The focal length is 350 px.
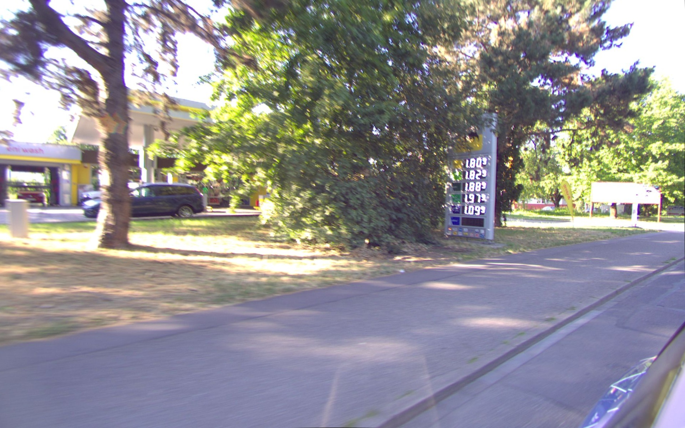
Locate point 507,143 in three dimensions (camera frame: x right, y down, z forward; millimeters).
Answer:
(6810, -2578, 14263)

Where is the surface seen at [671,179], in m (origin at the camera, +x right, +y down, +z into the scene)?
(25.45, -2.23, 27.03)

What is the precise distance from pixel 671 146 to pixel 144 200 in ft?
120

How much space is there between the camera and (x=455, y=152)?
12.6 metres

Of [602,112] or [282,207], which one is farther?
[602,112]

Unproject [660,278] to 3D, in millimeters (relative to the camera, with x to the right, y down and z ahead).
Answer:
(6764, 1392, 7425)

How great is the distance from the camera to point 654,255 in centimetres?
1023

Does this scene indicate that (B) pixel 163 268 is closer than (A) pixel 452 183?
Yes

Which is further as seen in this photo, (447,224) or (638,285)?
(447,224)

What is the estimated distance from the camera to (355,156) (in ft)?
30.8

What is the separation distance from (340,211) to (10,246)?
7.22 metres

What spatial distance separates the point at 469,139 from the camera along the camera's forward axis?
39.8 ft

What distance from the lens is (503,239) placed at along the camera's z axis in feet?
39.9

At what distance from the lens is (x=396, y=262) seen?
7882 millimetres

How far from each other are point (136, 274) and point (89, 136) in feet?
76.3

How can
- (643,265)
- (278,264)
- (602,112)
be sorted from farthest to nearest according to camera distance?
(602,112) → (643,265) → (278,264)

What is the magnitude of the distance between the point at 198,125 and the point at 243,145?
1.74m

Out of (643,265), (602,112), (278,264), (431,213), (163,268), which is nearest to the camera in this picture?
(163,268)

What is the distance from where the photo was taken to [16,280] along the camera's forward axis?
17.6ft

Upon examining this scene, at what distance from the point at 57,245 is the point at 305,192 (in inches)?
218

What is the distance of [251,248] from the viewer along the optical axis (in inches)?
349

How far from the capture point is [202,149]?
1097cm

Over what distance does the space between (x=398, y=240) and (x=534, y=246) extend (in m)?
4.39
